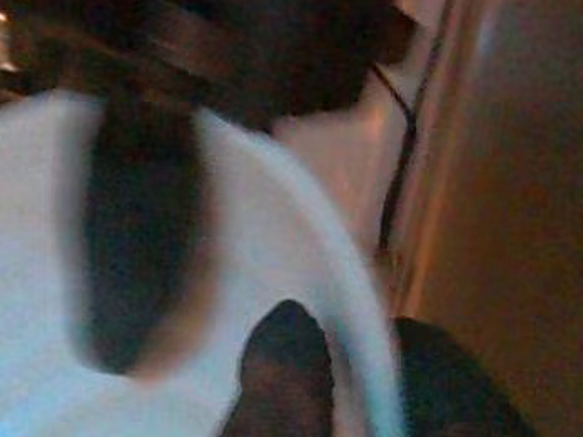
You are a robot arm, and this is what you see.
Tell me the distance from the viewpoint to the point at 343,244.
About 9.2 centimeters
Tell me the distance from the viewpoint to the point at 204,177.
About 13.0 centimeters
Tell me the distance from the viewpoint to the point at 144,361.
About 14.8 centimeters
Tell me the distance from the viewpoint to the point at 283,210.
About 11.2 centimeters
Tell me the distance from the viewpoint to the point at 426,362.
About 7.4 centimeters
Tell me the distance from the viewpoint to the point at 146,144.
About 13.0 centimeters
